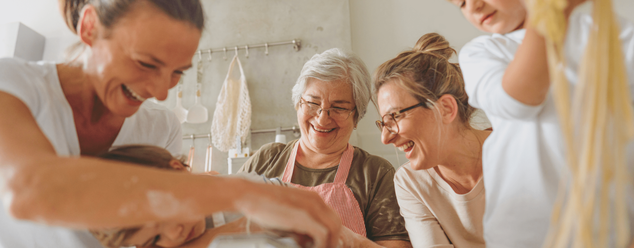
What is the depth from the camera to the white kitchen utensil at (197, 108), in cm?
285.5
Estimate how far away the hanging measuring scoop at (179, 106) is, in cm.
287.3
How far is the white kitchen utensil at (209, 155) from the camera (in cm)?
271.7
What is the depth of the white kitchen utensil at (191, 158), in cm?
269.3
